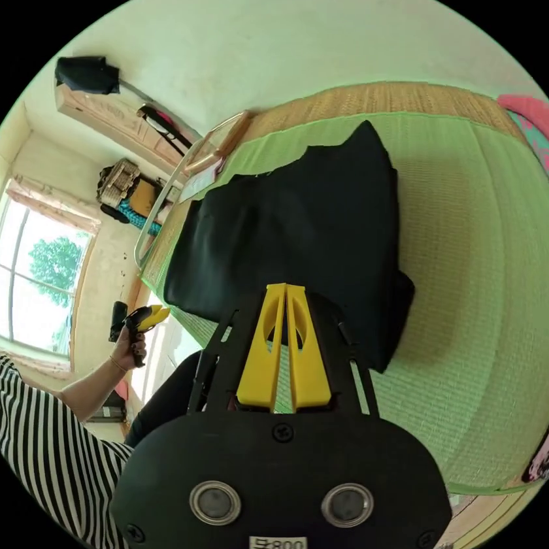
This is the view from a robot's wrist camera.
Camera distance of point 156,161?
208 cm.
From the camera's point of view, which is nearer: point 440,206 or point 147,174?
Point 440,206.
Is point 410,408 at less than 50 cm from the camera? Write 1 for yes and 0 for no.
1
